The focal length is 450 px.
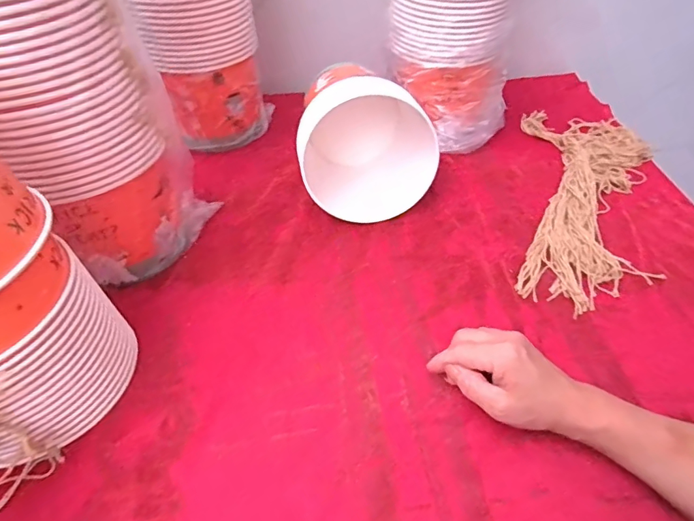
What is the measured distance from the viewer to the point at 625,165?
634 mm

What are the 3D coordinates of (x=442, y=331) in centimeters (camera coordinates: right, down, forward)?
(10.0, 7.3, 45.7)

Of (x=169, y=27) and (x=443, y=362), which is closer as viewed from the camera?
(x=443, y=362)

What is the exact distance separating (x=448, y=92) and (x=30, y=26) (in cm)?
46.7

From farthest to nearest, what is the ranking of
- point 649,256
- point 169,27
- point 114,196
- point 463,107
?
point 463,107 > point 169,27 > point 649,256 > point 114,196

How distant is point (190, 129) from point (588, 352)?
1.960 feet

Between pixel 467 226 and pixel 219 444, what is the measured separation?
0.37 metres

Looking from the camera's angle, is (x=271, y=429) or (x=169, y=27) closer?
(x=271, y=429)

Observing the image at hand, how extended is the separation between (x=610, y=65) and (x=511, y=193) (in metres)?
0.37

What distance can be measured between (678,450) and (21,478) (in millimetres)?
517

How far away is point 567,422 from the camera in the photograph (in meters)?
0.34

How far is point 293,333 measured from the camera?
47.9cm

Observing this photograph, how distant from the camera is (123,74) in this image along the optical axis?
1.397ft

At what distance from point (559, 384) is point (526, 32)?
2.785ft

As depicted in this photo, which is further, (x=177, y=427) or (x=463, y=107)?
(x=463, y=107)

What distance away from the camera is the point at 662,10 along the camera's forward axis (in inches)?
22.81

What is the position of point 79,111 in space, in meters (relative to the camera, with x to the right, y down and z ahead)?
(-0.224, -0.126, 0.406)

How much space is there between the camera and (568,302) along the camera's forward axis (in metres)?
0.48

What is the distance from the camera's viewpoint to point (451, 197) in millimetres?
602

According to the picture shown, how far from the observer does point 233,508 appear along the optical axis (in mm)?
366

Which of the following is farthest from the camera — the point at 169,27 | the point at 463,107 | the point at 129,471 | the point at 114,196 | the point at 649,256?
the point at 463,107

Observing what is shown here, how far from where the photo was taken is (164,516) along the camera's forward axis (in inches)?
14.41

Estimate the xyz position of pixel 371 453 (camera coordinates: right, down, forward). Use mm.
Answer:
(22, 164, 381)
